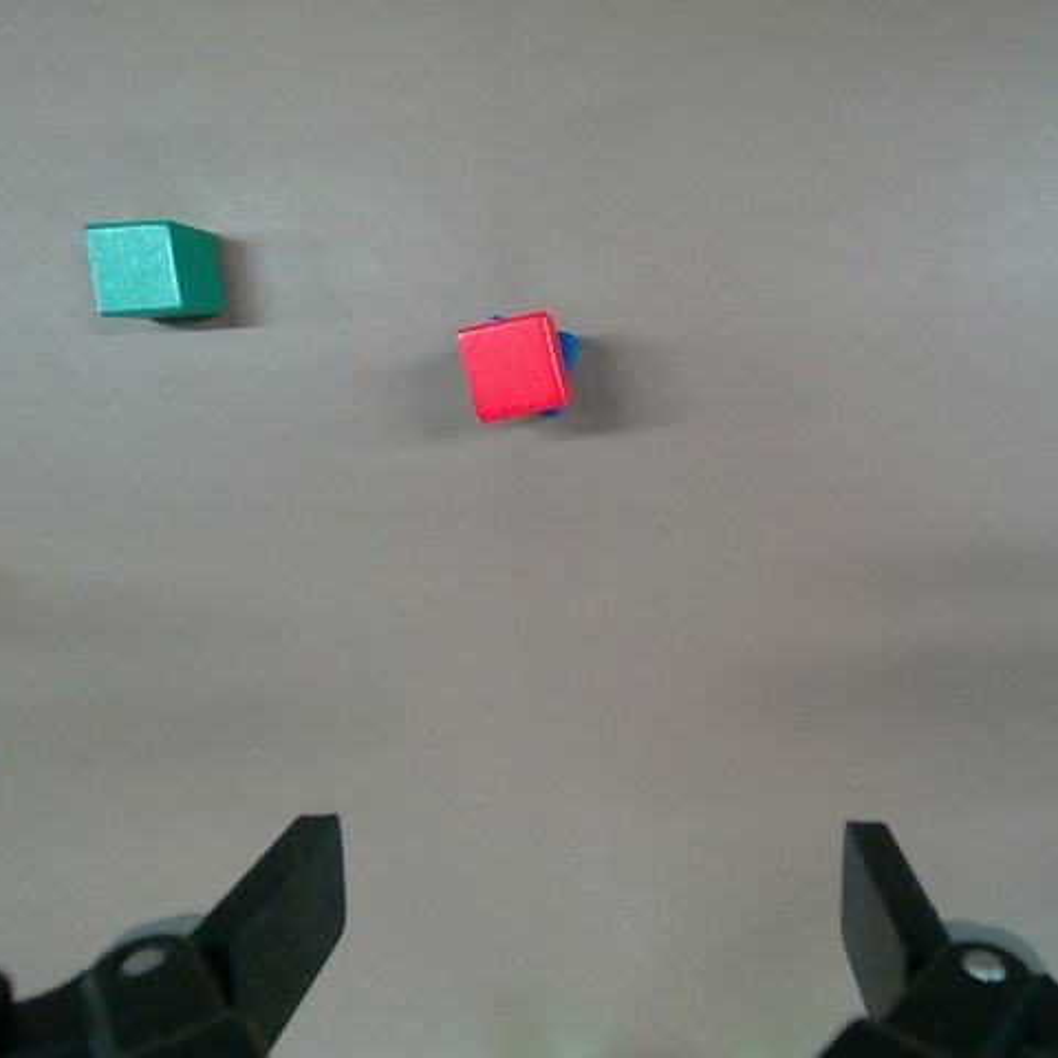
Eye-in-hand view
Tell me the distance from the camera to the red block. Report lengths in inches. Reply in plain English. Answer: Along the camera's viewing axis, the red block is 17.7 inches out.
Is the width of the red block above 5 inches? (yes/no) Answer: no
